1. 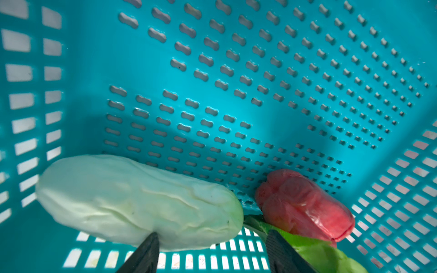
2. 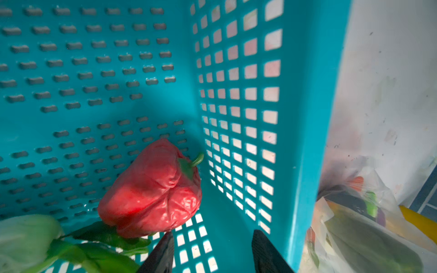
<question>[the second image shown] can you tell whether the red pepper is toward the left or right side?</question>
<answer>Left.</answer>
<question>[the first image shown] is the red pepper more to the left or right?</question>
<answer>Right.</answer>
